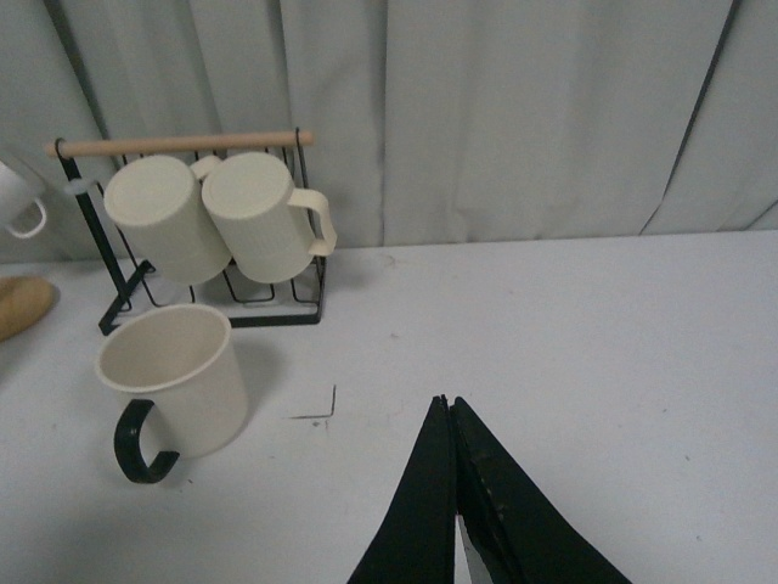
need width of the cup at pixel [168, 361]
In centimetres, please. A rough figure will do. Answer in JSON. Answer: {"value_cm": 8}
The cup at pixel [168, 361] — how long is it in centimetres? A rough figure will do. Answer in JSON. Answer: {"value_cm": 12}
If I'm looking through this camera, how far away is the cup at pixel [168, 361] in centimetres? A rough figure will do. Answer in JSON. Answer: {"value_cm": 40}
